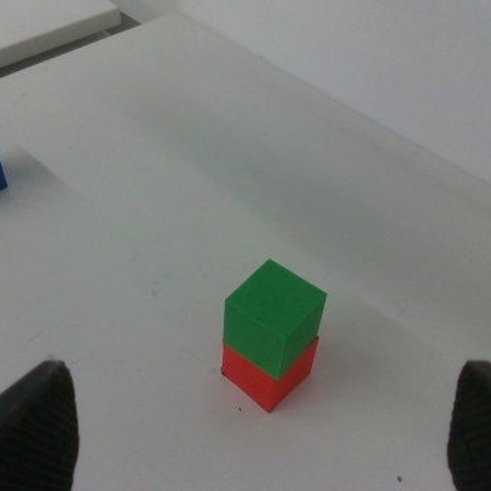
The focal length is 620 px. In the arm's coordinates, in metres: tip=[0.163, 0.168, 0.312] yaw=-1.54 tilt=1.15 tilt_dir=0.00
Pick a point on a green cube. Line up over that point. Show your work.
Green cube: at (276, 304)
Spot straight below the gripper: below the picture
Gap right in the picture ≈ 0.035 m
Gap up in the picture ≈ 0.203 m
Picture right, in the arm's axes = (cos(yaw), sin(yaw)) = (cos(-1.54), sin(-1.54)) = (0.031, -1.000)
Picture up, in the arm's axes = (-sin(yaw), cos(yaw)) = (1.000, 0.031)
Move = gap right × picture right + gap up × picture up = 0.035 × (0.031, -1.000) + 0.203 × (1.000, 0.031) = (0.204, -0.029) m
New position = tip + move = (0.163, 0.168) + (0.204, -0.029) = (0.367, 0.139) m
Distance to move = √(0.204² + (-0.029)²) = 0.206 m
Lined up before the move (within 0.02 m)? 0.206 ≥ 0.02, so no
